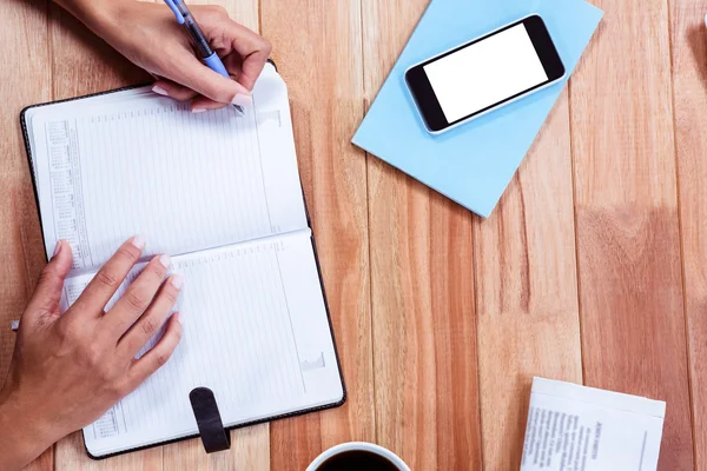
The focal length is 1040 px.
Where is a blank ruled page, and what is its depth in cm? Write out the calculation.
Location: (235, 345)
Edges: (93, 453), (317, 279)
Size in the image = √((317 - 93)² + (453 - 279)²) = 284 px
Actual size ≈ 23.2 cm
Depth = focal length · actual size / size in the image = 1040 · 23.2 / 284 = 85.0 cm
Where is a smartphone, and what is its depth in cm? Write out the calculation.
Location: (484, 74)
Edges: (416, 104), (554, 45)
Size in the image = √((554 - 416)² + (104 - 45)²) = 150 px
Actual size ≈ 12.6 cm
Depth = focal length · actual size / size in the image = 1040 · 12.6 / 150 = 87.4 cm
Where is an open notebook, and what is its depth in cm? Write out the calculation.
Location: (205, 238)
Edges: (117, 93), (276, 415)
Size in the image = √((276 - 117)² + (415 - 93)²) = 359 px
Actual size ≈ 29.5 cm
Depth = focal length · actual size / size in the image = 1040 · 29.5 / 359 = 85.5 cm
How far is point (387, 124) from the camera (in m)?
0.876
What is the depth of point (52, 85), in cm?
87.1
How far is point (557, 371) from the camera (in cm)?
87.3
